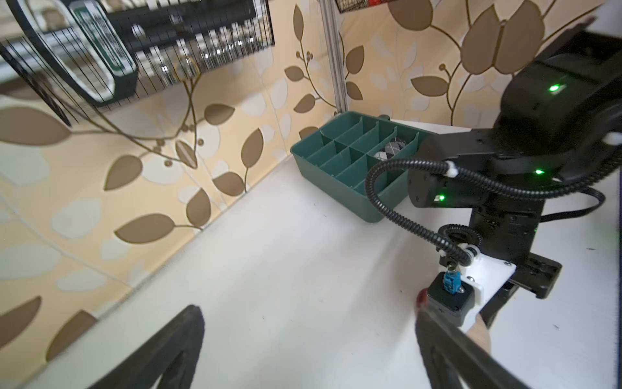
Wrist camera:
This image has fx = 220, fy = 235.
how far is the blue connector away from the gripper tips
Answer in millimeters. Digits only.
171

